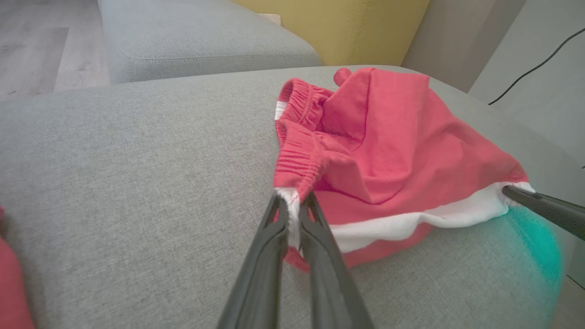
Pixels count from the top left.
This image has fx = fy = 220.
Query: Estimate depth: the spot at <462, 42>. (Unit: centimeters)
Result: About 67.3 cm.
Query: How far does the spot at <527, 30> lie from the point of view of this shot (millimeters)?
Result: About 694 mm.
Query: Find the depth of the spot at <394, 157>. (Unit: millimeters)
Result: About 153 mm.
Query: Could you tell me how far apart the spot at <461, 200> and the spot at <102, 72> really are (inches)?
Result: About 58.4 in.
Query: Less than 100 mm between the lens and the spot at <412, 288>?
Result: No.
